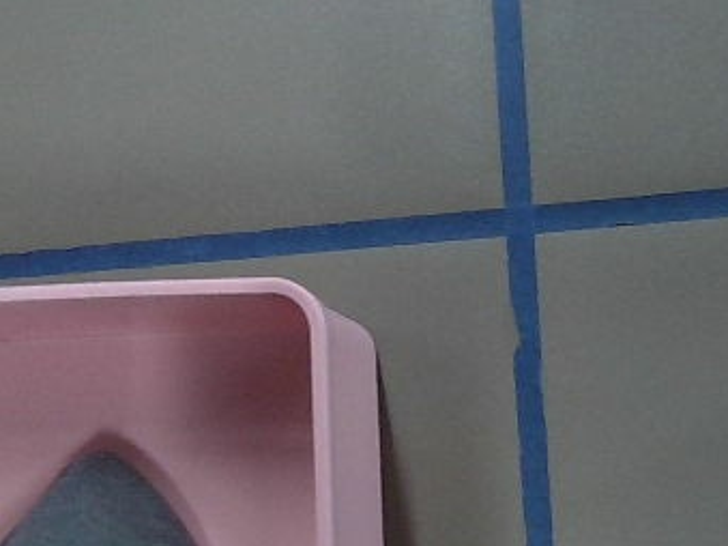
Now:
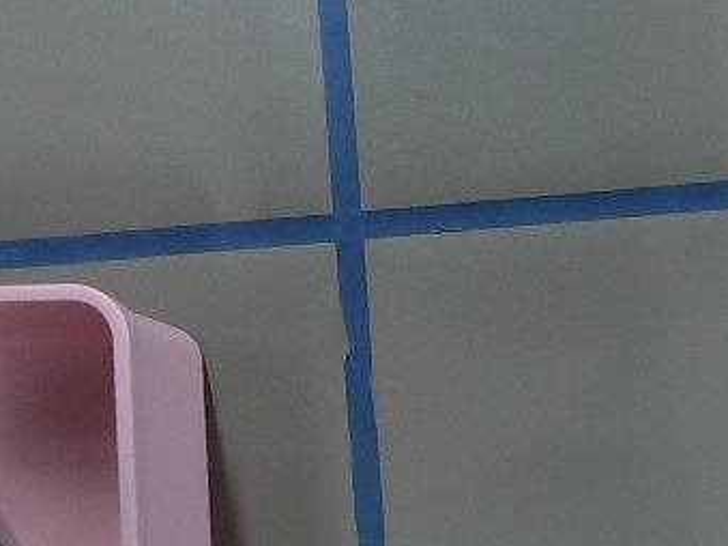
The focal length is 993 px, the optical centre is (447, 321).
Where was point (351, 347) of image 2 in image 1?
[520, 341]
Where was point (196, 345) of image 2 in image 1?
[371, 337]
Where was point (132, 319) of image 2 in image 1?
[325, 311]
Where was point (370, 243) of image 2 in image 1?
[541, 238]
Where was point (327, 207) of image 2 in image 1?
[498, 202]
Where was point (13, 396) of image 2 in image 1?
[197, 385]
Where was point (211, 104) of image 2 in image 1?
[385, 102]
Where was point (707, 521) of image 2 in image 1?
out of view
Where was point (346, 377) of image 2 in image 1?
[516, 371]
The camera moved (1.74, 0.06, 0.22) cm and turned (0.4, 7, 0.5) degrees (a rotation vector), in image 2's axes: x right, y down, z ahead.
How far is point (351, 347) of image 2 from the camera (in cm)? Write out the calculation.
Match in image 1: (520, 341)
Lens distortion: small
Corrected for the turn = (520, 341) rotated by (-0.4, -7, -0.5) degrees = (399, 348)
Parallax in x = 399 - 351 = 48 px
Pixels from centre = 399 - 447 = -48 px
Depth = (focal length * move right - pixels from centre * move ahead) / parallax = (993 * 1.74 - (-48) * 0.22) / 48 = (1727.82 - (-10.56)) / 48 = 1738.38 / 48 = 36.2 cm
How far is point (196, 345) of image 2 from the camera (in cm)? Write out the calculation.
Match in image 1: (371, 337)
Lens distortion: small
Corrected for the turn = (371, 337) rotated by (-0.4, -7, -0.5) degrees = (247, 345)
Parallax in x = 247 - 196 = 51 px
Pixels from centre = 247 - 447 = -200 px
Depth = (focal length * move right - pixels from centre * move ahead) / parallax = (993 * 1.74 - (-200) * 0.22) / 51 = (1727.82 - (-44)) / 51 = 1771.82 / 51 = 34.7 cm
